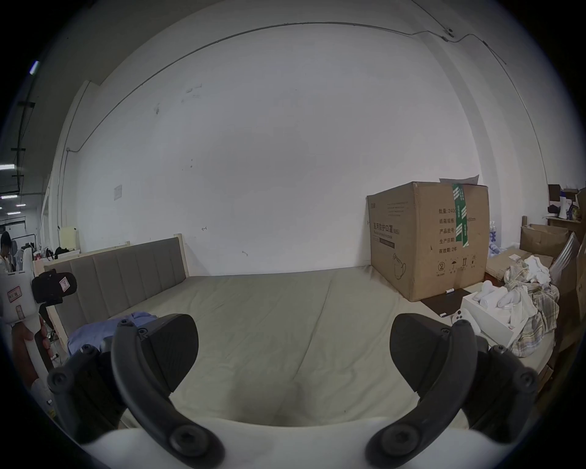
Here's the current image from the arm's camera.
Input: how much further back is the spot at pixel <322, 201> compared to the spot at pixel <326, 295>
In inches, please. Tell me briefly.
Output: 15.2 in, approximately.
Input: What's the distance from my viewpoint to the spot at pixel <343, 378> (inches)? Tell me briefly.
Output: 12.4 in or so.
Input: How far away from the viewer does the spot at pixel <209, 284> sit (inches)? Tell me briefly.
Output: Around 44.0 in.
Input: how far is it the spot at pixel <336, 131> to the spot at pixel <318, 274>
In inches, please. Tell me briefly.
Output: Roughly 41.1 in in a straight line.
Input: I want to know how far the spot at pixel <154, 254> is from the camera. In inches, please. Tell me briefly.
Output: 38.3 in, roughly.
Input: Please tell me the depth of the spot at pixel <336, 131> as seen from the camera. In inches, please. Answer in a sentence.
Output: The spot at pixel <336, 131> sits about 43.9 in away.
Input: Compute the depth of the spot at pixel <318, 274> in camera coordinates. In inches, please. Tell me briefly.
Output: 44.2 in.
